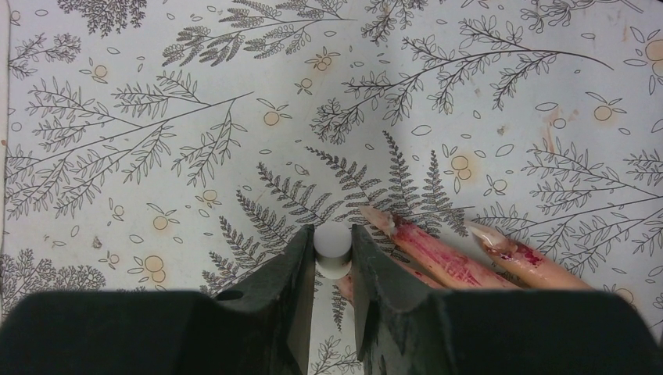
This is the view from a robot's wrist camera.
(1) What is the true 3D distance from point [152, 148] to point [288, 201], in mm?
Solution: 86 mm.
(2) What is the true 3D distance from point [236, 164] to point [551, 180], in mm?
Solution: 171 mm.
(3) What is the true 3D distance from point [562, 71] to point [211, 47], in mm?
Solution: 194 mm.
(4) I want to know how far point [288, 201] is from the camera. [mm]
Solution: 189 mm.
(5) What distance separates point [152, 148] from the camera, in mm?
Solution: 195 mm.
